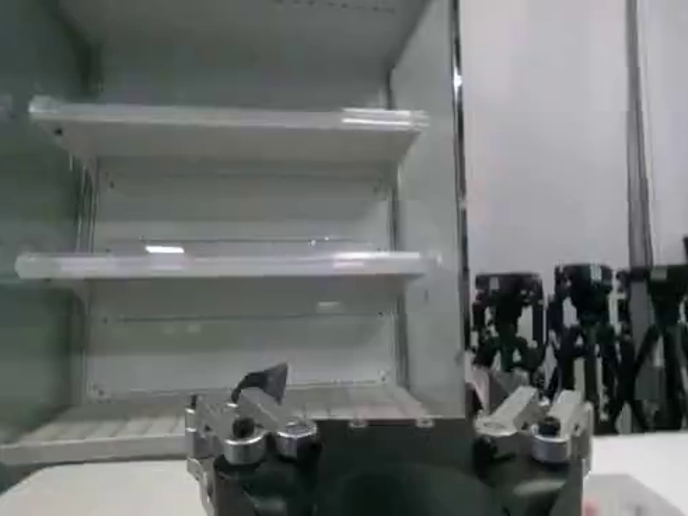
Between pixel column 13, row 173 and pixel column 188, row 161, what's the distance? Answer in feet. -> 1.6
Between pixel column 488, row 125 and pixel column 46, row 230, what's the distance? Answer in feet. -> 4.9
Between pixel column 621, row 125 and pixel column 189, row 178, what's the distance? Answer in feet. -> 5.6
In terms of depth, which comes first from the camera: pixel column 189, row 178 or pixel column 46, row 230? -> pixel column 46, row 230
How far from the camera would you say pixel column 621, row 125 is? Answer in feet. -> 6.2
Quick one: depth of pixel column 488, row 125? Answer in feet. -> 5.8
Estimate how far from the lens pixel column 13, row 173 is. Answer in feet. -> 3.3
